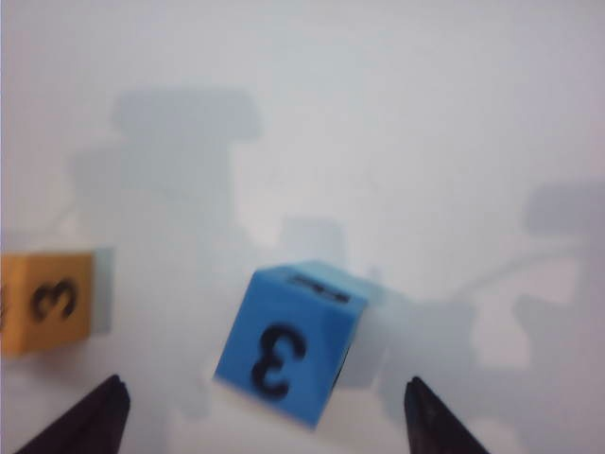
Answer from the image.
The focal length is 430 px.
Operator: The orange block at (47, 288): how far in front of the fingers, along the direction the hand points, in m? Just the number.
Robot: 0.119
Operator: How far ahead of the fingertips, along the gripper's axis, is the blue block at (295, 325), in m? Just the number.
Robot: 0.075
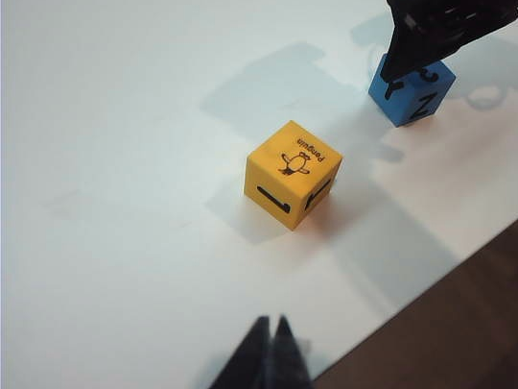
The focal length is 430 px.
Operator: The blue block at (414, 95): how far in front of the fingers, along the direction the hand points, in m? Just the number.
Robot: 0.298
